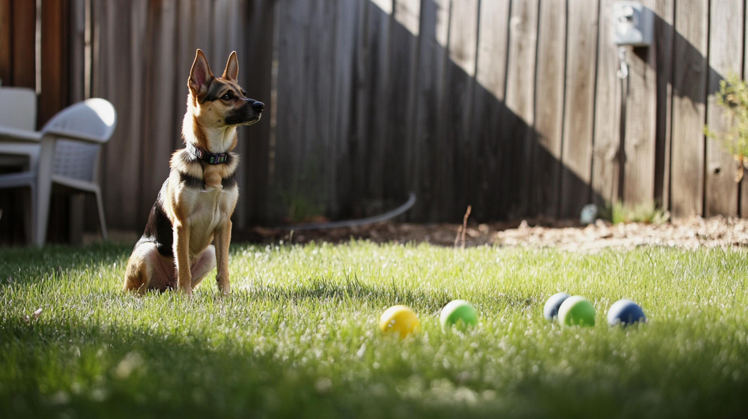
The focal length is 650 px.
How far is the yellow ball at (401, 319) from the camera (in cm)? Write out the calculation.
Edge pixels: (379, 321), (419, 321)
Real size ~ 15.5 cm
Apparent size = 419 - 379 = 40 px
Depth = focal length * real size / apparent size = 650 * 15.5 / 40 = 251.9 cm
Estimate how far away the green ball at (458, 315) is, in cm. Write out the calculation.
Edge pixels: (439, 316), (477, 316)
Real size ~ 15.6 cm
Apparent size = 477 - 439 = 38 px
Depth = focal length * real size / apparent size = 650 * 15.6 / 38 = 266.8 cm
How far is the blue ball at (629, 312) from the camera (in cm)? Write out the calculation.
Edge pixels: (607, 316), (645, 316)
Real size ~ 15.8 cm
Apparent size = 645 - 607 = 38 px
Depth = focal length * real size / apparent size = 650 * 15.8 / 38 = 270.3 cm
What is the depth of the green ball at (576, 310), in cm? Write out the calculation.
Edge pixels: (557, 313), (595, 313)
Real size ~ 15.7 cm
Apparent size = 595 - 557 = 38 px
Depth = focal length * real size / apparent size = 650 * 15.7 / 38 = 268.6 cm
